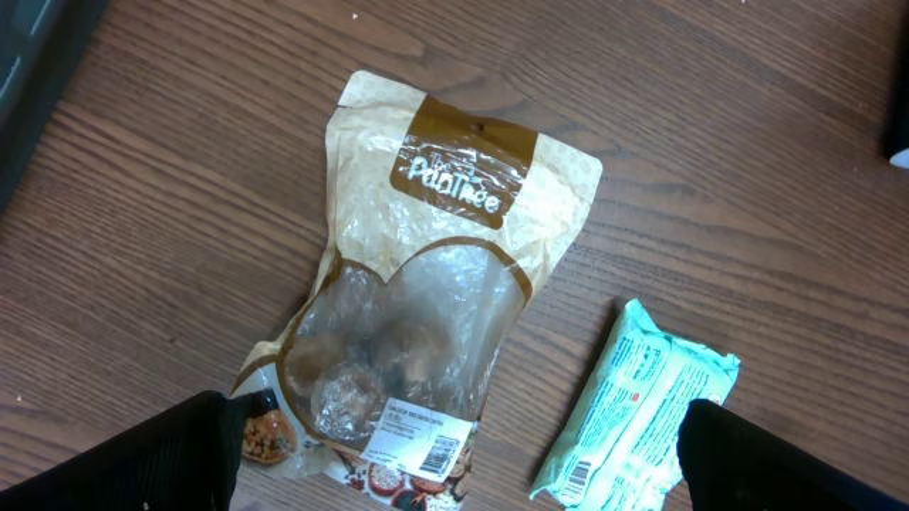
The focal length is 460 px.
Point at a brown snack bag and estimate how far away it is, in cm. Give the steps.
Position in the image: (462, 192)
Opposite edges: (345, 482), (476, 118)
Apparent span = √((476 - 345)² + (482 - 118)²) = 387 px
Actual span ≈ 20.8 cm
Distance from the camera = focal length · actual span / apparent span = 460 · 20.8 / 387 = 24.7 cm
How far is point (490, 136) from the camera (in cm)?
25.7
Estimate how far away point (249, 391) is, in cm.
23.2
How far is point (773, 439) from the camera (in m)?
0.074
